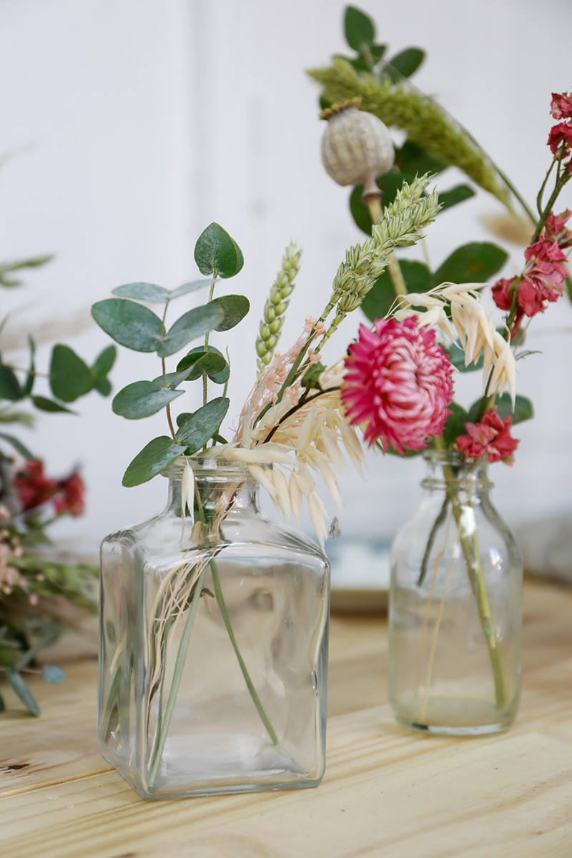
1. So how far away from us is the green wheat ear at pixel (x=416, y=121) in this picture?
Its depth is about 0.461 m.
2. Which one is more distant from the lens: the pink strawflower at pixel (x=398, y=383) or the clear glass bottle vase at pixel (x=214, y=643)?
The clear glass bottle vase.
3. The poppy seed pod at pixel (x=356, y=146) vs pixel (x=169, y=594): is the first one nearer the camera? Write 1 for yes and 0 for no.
0
4. At what distance from the camera does pixel (x=29, y=510) appear?
Somewhere near 0.576 m.
5. What depth does the camera see pixel (x=447, y=624) at?
0.418 m from the camera.
